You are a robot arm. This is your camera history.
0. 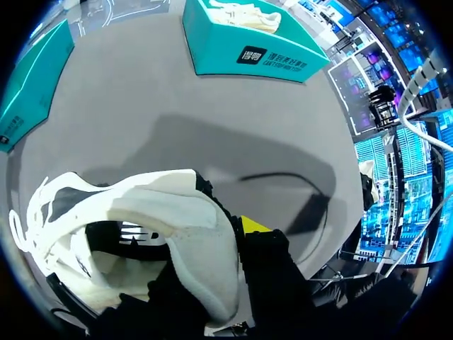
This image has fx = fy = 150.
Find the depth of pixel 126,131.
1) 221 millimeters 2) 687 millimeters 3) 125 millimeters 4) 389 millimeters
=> 1
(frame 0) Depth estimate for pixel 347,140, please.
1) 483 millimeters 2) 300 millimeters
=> 1
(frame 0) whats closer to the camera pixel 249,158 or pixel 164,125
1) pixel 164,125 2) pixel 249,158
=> 1
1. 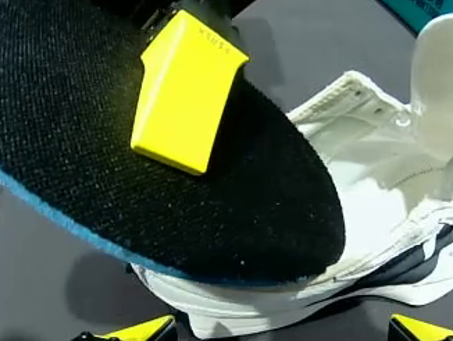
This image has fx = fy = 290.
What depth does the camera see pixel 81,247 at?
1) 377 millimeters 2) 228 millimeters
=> 2
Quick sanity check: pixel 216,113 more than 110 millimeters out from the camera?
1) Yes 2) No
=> 2
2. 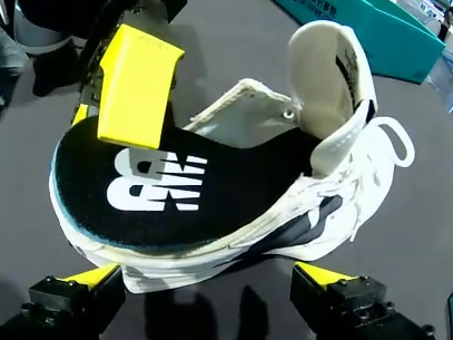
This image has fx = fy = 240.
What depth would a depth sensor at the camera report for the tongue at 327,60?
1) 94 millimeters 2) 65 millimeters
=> 1
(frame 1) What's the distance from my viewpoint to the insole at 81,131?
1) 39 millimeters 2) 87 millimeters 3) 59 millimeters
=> 3
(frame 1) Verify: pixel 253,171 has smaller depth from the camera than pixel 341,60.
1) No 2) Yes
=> 2
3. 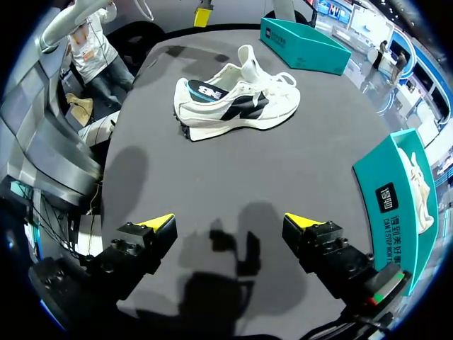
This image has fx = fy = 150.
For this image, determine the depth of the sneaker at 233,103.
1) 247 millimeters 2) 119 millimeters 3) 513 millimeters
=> 1
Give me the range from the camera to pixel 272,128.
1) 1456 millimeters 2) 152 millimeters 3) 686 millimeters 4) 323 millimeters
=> 4
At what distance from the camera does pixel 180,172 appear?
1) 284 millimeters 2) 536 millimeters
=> 1
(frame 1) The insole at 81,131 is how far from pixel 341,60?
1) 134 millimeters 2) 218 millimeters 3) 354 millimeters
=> 3
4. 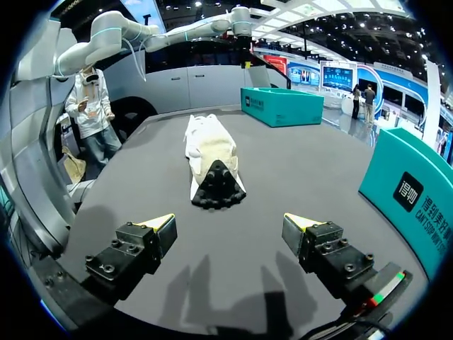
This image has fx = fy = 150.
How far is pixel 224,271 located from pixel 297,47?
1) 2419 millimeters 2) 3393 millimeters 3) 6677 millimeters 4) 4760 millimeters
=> 3
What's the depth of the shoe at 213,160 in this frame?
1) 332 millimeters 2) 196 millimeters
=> 2
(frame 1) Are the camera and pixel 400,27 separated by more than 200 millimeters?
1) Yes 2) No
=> 1
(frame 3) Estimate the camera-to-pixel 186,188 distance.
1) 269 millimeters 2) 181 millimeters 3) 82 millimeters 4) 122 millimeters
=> 1
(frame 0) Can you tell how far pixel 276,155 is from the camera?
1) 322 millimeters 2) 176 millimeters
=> 1
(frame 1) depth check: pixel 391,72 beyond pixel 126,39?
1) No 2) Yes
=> 2
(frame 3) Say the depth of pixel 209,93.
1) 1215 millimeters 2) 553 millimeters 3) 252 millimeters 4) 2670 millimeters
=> 3
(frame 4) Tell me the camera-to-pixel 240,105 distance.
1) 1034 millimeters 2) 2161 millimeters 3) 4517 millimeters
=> 1
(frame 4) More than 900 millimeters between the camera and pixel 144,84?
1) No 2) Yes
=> 2
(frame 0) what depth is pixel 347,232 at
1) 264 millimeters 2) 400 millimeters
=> 2
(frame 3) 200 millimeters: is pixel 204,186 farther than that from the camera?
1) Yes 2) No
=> 1
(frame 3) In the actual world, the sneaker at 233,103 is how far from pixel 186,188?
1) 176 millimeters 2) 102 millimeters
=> 1
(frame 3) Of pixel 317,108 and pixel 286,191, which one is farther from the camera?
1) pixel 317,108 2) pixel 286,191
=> 1
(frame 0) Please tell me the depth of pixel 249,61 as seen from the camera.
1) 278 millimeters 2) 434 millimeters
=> 1
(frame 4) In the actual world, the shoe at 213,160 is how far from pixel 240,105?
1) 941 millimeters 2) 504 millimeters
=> 1
